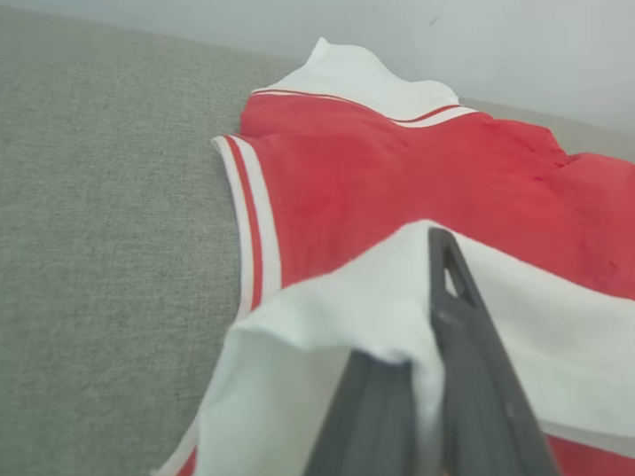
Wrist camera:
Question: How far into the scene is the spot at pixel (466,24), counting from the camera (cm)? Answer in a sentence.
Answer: The spot at pixel (466,24) appears at a camera distance of 48.7 centimetres.

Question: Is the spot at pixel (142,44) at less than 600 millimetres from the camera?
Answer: yes

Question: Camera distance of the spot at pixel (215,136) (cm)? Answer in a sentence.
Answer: The depth of the spot at pixel (215,136) is 23.4 centimetres.

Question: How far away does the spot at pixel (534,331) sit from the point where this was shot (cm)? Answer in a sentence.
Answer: The spot at pixel (534,331) lies at roughly 11.2 centimetres from the camera.

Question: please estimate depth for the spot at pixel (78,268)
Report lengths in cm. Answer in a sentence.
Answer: The estimated depth of the spot at pixel (78,268) from the camera is 16.8 centimetres.

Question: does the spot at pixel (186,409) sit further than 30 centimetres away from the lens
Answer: no

